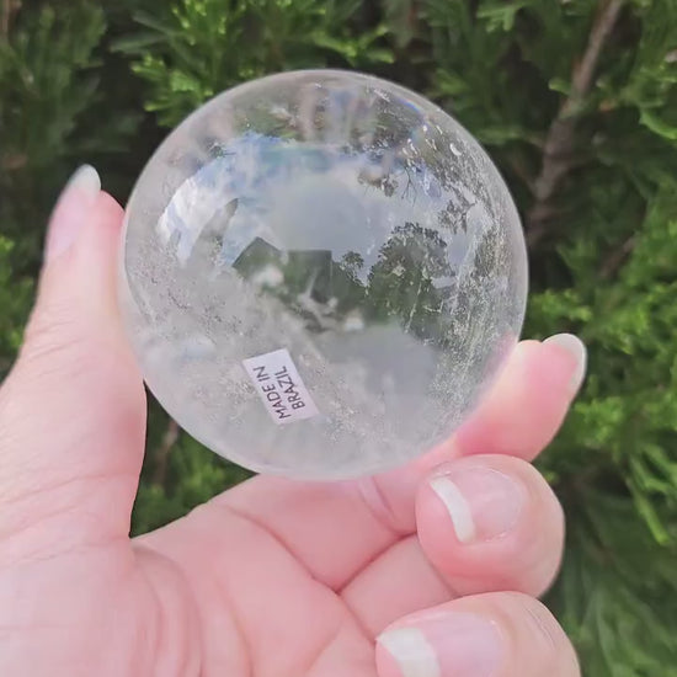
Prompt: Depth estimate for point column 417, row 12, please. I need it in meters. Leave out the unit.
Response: 0.301

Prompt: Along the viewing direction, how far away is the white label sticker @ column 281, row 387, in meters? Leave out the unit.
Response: 0.225

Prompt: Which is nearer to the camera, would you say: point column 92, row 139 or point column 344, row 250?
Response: point column 344, row 250

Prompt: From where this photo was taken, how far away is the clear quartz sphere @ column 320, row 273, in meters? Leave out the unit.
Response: 0.219

